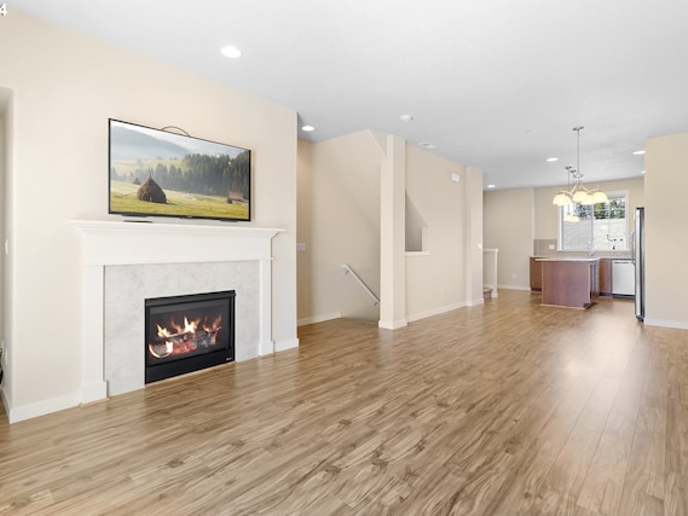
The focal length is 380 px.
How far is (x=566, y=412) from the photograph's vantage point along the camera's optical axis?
2.72 metres

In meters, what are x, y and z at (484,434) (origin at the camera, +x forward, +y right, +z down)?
(2.40, 0.88, 1.11)

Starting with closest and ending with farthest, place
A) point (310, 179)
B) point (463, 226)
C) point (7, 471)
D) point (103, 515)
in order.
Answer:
point (103, 515), point (7, 471), point (310, 179), point (463, 226)

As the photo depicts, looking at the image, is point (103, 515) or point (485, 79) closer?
point (103, 515)

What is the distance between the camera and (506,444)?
228 centimetres

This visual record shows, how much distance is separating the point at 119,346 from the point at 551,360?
4104mm

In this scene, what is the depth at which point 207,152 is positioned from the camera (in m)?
3.54

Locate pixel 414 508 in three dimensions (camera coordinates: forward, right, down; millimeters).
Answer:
(1715, 314, 1124)

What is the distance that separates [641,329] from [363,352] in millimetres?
4268

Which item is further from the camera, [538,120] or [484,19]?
[538,120]

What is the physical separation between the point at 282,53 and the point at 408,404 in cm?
298

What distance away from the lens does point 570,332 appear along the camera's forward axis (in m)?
5.32

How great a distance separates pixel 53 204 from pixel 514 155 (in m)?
6.68

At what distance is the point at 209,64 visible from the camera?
334 centimetres

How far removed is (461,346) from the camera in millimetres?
4581

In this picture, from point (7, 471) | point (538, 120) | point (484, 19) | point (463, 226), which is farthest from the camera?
point (463, 226)

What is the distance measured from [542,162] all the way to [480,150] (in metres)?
1.71

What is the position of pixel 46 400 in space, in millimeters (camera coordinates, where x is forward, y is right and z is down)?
(2707, -2144, 1026)

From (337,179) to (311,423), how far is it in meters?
4.35

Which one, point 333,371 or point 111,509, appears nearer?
point 111,509

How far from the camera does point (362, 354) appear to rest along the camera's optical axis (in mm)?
4227

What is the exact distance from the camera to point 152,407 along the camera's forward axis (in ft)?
9.16

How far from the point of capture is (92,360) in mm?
2897
